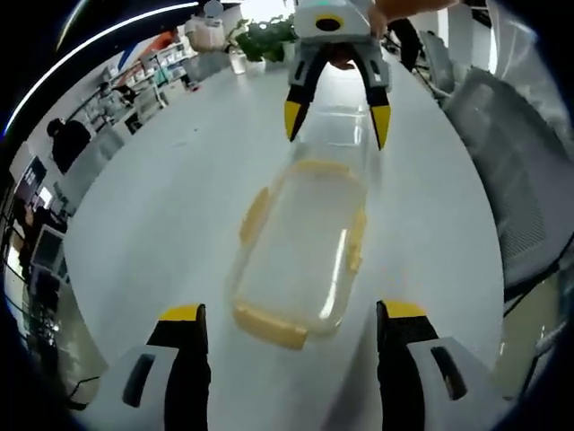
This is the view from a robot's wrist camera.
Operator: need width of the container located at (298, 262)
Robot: Looks like 13.0 cm.
